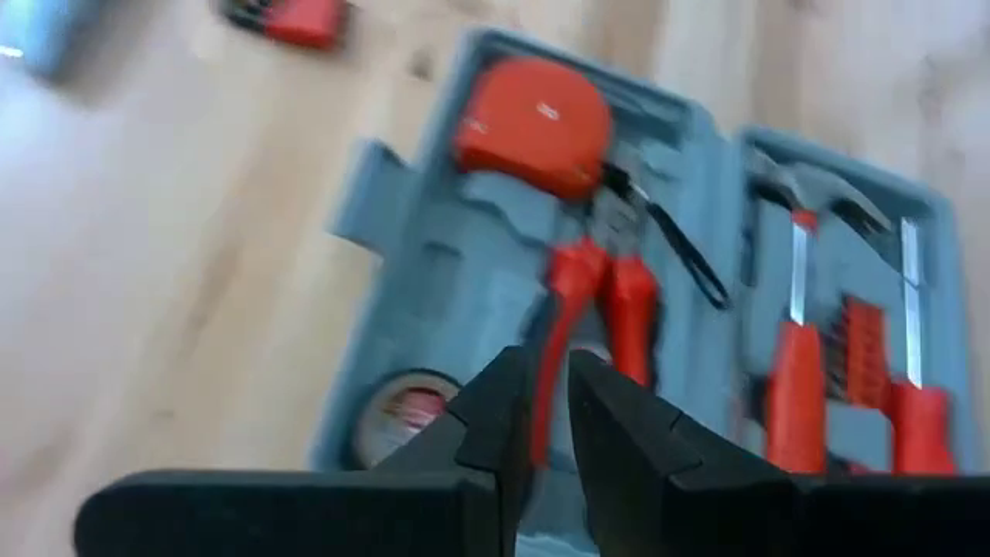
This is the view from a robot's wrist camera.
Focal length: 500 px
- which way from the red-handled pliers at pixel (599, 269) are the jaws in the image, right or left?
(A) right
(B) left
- B
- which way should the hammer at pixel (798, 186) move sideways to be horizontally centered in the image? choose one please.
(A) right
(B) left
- B
